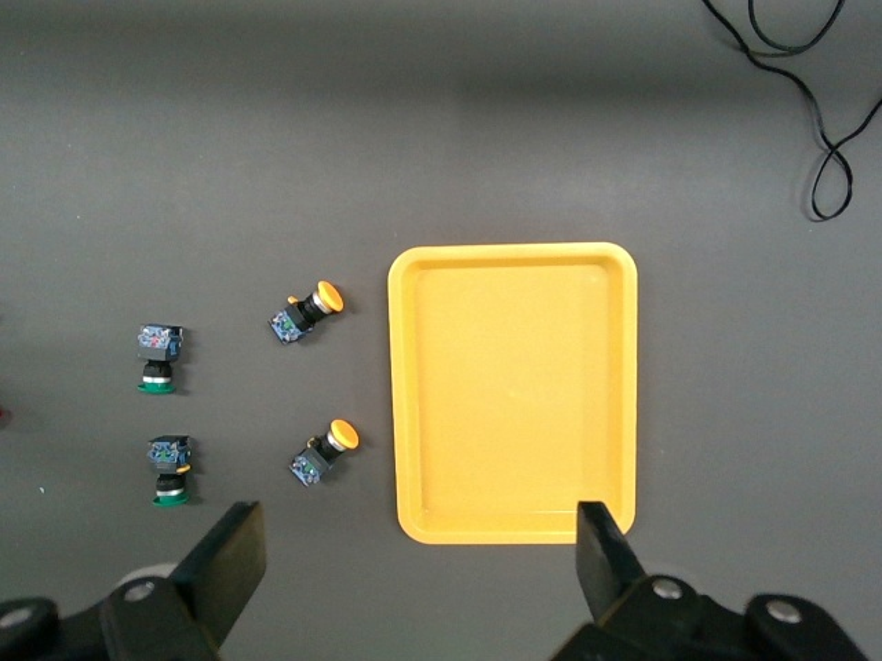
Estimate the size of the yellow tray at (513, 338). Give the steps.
Physical size ≈ 33.5 cm
Edge pixels: (511, 246), (519, 543)
Size in the image = √((519 − 511)² + (543 − 246)²) = 297 px
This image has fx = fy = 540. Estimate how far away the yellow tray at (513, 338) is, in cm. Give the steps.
Distance = focal length × physical size / size in the image = 540 × 33.5 / 297 = 60.9 cm
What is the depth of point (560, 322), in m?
0.60
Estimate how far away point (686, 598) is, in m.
0.10
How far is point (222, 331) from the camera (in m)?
0.63
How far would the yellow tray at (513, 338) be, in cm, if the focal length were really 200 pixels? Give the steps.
Distance = focal length × physical size / size in the image = 200 × 33.5 / 297 = 22.6 cm
